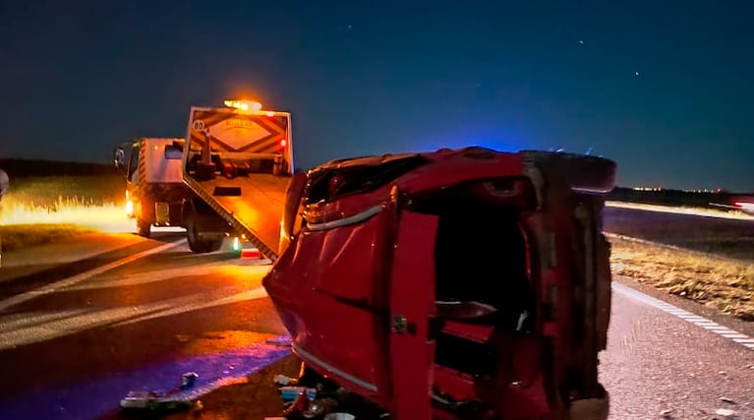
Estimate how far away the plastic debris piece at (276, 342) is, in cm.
722.9
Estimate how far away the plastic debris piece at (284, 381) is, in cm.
570.7
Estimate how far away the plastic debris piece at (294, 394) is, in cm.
529.3
